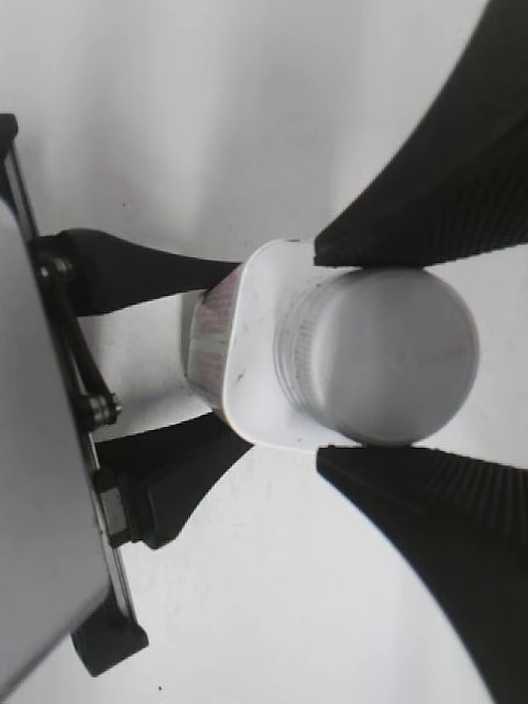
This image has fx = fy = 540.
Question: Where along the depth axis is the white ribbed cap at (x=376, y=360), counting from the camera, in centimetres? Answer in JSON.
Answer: {"estimate_cm": 11.3}

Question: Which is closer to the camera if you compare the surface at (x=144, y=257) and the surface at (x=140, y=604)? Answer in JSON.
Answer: {"estimate": "surface at (x=144, y=257)"}

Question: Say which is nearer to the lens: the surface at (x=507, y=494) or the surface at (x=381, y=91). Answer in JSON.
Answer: {"estimate": "surface at (x=507, y=494)"}

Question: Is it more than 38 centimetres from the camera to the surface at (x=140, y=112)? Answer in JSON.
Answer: {"estimate": false}

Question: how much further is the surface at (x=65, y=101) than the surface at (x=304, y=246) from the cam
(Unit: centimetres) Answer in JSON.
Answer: {"estimate_cm": 8.0}

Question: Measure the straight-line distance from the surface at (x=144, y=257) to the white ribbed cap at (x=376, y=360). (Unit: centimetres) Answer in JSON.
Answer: {"estimate_cm": 7.9}

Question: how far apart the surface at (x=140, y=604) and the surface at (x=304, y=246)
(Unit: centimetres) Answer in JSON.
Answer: {"estimate_cm": 17.8}

